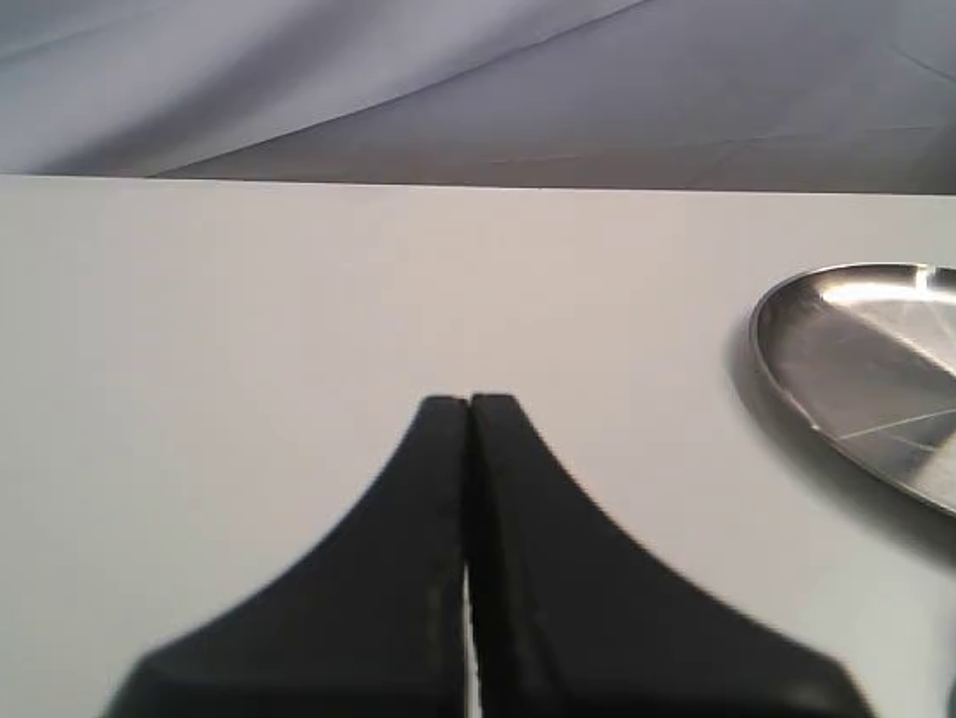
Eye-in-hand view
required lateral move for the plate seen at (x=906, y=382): right
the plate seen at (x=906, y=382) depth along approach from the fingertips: 0.31 metres
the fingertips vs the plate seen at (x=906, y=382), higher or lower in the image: lower
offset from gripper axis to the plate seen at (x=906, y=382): right 0.24 metres, down 0.15 metres
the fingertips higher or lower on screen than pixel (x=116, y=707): higher
